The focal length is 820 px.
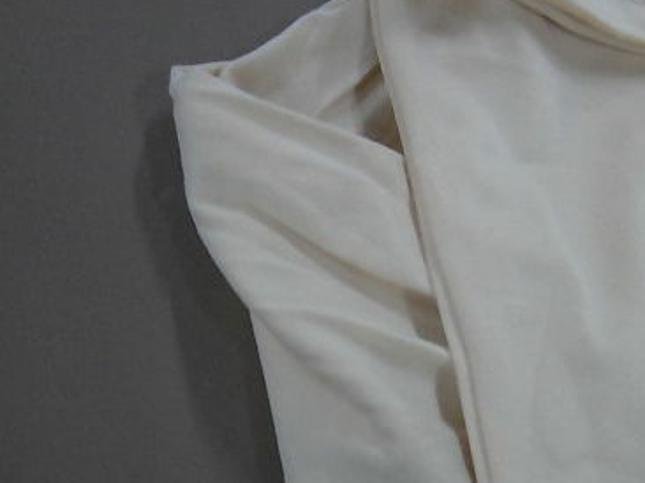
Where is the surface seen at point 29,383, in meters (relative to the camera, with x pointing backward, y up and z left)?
(-0.190, -0.033, 0.067)

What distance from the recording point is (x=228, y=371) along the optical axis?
0.641ft

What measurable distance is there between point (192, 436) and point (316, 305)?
0.044m

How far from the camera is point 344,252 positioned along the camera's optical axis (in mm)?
188

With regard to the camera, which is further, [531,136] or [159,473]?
[531,136]

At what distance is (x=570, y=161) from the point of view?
0.714 ft

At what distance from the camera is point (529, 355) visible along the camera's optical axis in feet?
0.609

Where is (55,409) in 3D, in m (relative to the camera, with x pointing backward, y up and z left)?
(-0.188, -0.039, 0.061)

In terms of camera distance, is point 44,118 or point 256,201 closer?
point 256,201

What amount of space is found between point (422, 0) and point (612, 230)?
0.261ft

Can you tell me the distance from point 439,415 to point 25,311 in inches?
3.91

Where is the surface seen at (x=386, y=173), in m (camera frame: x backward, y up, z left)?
(-0.197, 0.016, -0.015)

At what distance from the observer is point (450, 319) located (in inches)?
7.14

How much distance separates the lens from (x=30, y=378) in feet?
0.624

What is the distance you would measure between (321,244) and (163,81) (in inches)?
2.56

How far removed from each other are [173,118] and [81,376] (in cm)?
6.9

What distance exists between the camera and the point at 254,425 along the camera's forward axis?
191 millimetres

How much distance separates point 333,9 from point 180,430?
11.6 centimetres

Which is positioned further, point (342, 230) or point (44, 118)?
point (44, 118)

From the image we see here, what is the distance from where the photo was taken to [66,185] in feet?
0.676

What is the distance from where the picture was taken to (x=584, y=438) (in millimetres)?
182
